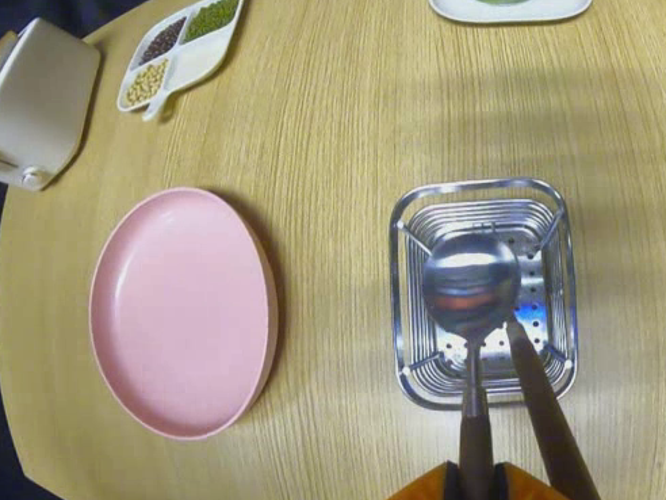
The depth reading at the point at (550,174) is 26.0 centimetres.
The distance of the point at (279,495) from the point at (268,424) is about 6.7 centimetres.
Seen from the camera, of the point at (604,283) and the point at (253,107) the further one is the point at (253,107).
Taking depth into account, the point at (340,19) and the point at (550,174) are 26.0 centimetres apart.
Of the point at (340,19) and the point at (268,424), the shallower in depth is the point at (268,424).
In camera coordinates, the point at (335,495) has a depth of 27.6 centimetres.
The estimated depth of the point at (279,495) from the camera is 29.5 centimetres.
